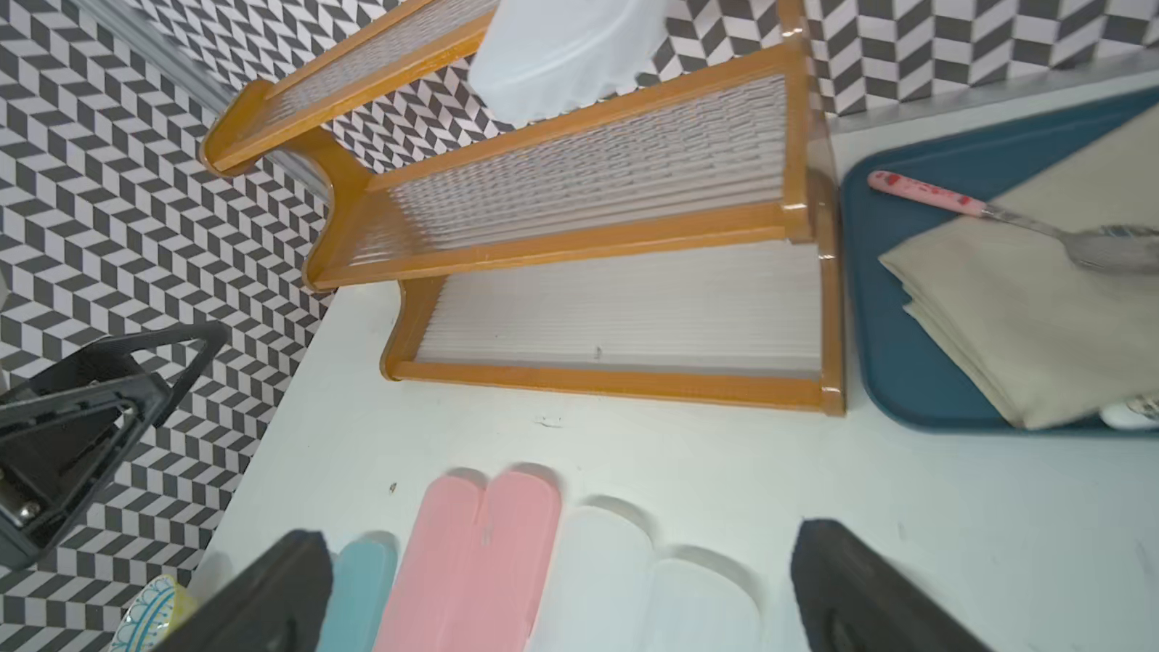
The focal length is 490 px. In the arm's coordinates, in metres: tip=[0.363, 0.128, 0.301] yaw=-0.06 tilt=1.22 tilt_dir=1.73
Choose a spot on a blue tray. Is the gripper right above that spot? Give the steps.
Blue tray: pixel (868, 274)
Spot straight below the gripper: (779, 646)
Gap right in the image ~ 0.127 m
Gap up in the image ~ 0.206 m
Image right, in the arm's axes = (cos(yaw), sin(yaw)) = (cos(-0.06), sin(-0.06)) = (0.998, -0.060)
Image up, in the arm's axes = (-sin(yaw), cos(yaw)) = (0.060, 0.998)
Move = gap right * image right + gap up * image up = 0.127 * (0.998, -0.060) + 0.206 * (0.060, 0.998) = (0.139, 0.198) m
Goal = tip + move = (0.363, 0.128) + (0.139, 0.198) = (0.502, 0.326) m
Distance to move = sqrt(0.139**2 + 0.198**2) = 0.242 m
Lined up (within 0.02 m)? 0.242 >= 0.02, so no
